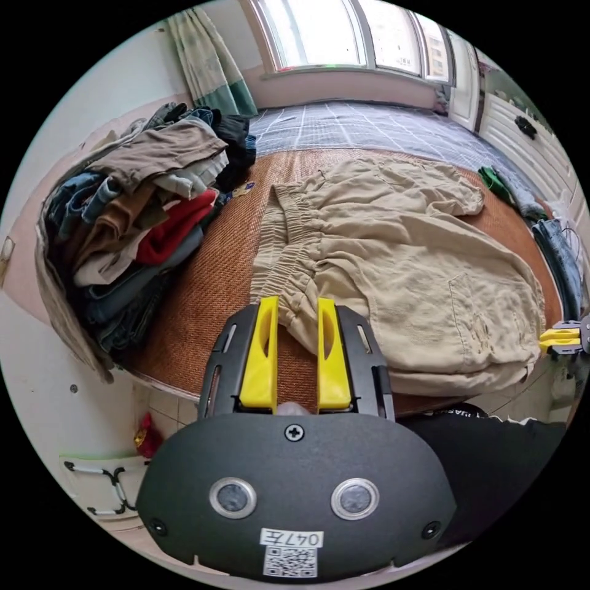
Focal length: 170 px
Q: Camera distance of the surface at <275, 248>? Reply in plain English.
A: Its depth is about 18.9 in.
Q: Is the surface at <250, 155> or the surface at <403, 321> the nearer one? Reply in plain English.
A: The surface at <403, 321>, by the look of it.
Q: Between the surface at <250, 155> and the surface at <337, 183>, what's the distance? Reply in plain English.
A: Around 20.5 in, point to point.
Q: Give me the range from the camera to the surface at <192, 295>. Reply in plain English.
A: Depth: 19.0 in.
